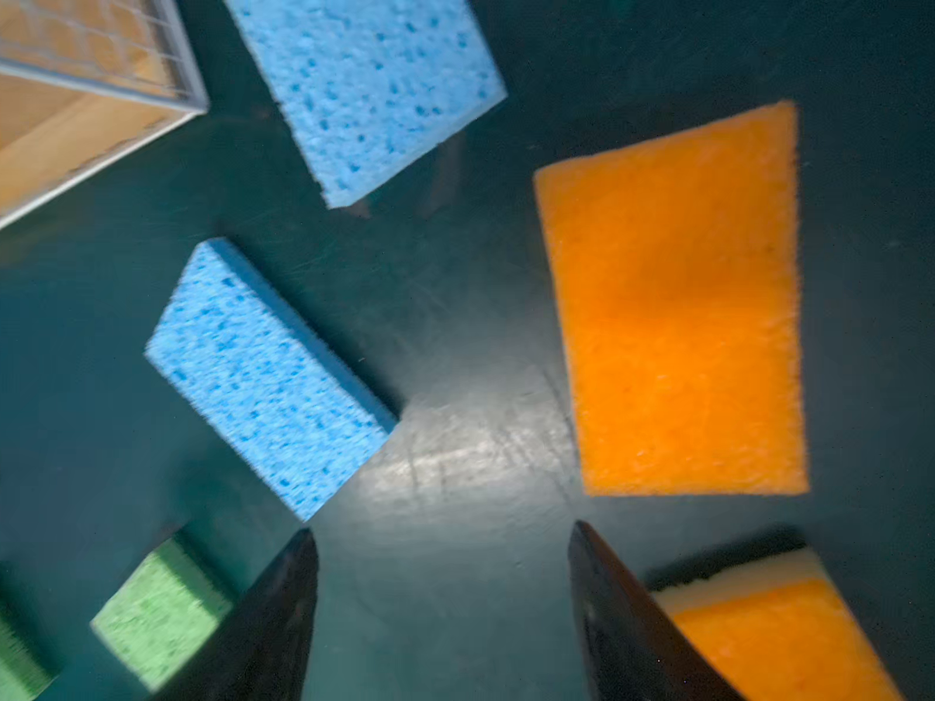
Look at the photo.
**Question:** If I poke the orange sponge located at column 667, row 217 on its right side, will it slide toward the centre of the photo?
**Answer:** Yes.

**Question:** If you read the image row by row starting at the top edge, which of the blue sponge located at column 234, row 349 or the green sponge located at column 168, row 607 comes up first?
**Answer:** The blue sponge.

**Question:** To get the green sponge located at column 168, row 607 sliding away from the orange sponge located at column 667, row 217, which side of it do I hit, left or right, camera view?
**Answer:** Right.

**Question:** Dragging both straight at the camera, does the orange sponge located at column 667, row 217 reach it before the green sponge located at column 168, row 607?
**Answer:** Yes.

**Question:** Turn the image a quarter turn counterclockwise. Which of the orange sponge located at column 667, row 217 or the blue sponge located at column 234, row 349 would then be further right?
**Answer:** The blue sponge.

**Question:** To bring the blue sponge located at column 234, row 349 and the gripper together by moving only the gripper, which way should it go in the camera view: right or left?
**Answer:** Left.

